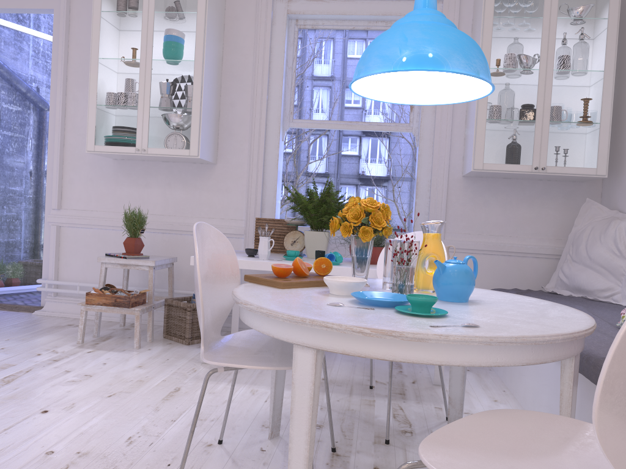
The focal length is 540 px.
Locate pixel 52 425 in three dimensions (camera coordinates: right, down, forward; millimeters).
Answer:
(-1022, 753, 2130)

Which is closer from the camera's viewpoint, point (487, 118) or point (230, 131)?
point (487, 118)

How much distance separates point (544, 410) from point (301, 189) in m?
5.32

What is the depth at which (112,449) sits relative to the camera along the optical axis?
1955mm

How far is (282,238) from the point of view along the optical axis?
370 cm

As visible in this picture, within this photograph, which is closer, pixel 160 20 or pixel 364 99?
pixel 160 20

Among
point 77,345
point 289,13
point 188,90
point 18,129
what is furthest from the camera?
point 18,129

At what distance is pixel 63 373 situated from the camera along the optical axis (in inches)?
110

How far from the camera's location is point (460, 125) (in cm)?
384

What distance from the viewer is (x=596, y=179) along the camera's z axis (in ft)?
11.5

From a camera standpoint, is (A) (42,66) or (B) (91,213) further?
(A) (42,66)

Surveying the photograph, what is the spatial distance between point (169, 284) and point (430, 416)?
2.16 metres

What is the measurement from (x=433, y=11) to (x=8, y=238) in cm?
438

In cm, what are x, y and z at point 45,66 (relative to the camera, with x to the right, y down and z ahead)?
(-251, -158, 509)

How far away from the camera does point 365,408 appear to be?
8.34ft

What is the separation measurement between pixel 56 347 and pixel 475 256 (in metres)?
2.82

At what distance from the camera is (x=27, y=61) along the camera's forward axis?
16.2ft

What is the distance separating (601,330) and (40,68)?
5065 millimetres

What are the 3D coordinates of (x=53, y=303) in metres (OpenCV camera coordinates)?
(-2.03, 0.54, 4.24)

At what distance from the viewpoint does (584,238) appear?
346 cm

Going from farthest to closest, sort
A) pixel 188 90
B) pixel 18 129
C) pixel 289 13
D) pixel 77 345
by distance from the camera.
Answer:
pixel 18 129, pixel 289 13, pixel 188 90, pixel 77 345

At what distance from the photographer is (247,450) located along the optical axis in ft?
6.61

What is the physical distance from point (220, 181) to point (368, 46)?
2204mm
